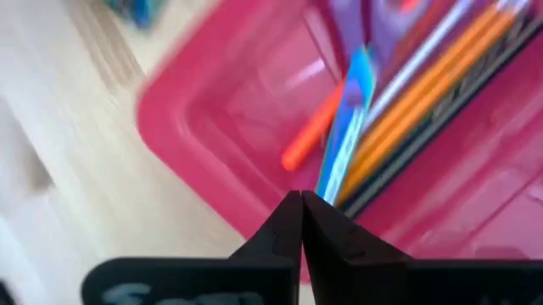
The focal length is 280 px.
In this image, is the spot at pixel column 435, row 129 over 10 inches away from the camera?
no

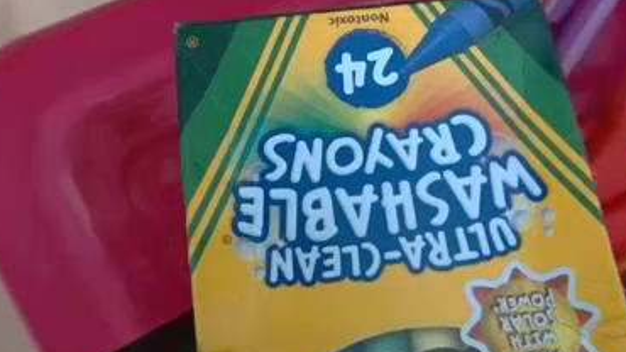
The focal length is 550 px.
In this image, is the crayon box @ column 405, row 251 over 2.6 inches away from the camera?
yes

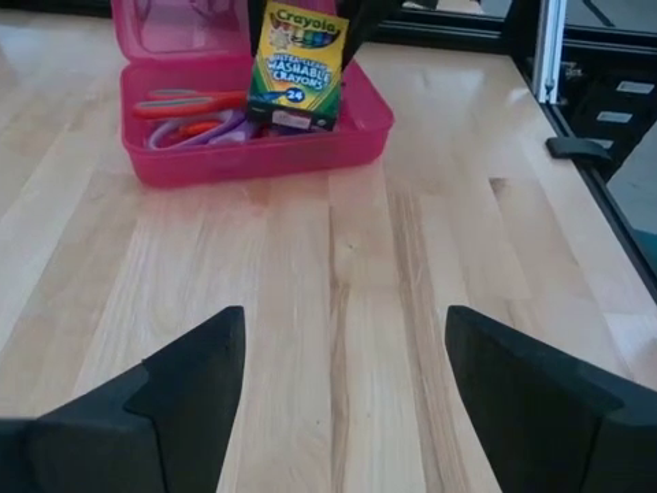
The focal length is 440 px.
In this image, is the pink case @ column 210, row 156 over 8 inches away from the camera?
yes

